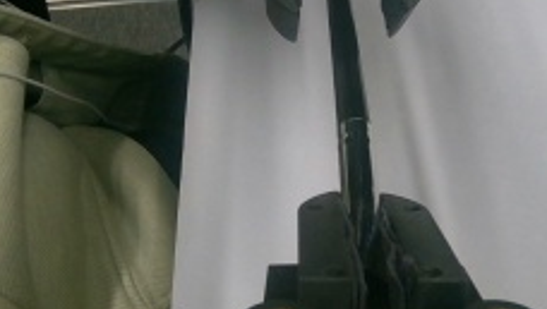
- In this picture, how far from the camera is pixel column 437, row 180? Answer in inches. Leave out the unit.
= 9.6
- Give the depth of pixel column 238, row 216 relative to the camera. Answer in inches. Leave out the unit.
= 9.7
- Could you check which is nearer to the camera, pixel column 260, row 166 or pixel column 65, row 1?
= pixel column 260, row 166
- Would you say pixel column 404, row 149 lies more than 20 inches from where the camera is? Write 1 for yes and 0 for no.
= 0
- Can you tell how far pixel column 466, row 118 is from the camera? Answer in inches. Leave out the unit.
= 10.3
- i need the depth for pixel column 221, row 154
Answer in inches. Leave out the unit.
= 10.5
